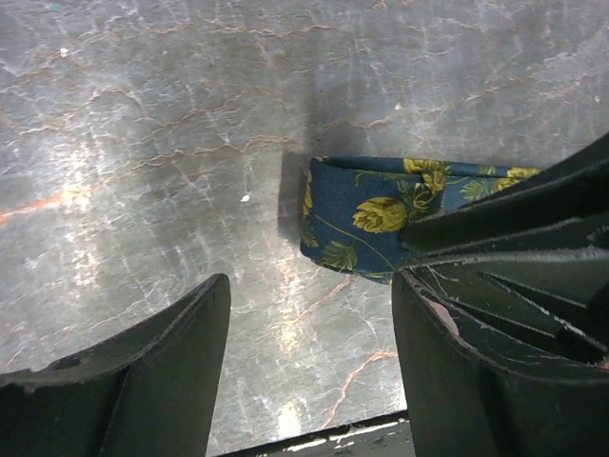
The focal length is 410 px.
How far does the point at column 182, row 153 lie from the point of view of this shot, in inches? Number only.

8.3

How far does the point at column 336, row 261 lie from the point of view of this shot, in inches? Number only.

8.3

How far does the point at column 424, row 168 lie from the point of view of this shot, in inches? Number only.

9.8

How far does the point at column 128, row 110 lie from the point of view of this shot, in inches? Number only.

7.9

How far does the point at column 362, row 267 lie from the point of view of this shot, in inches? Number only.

8.3

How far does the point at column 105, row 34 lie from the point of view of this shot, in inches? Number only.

7.5

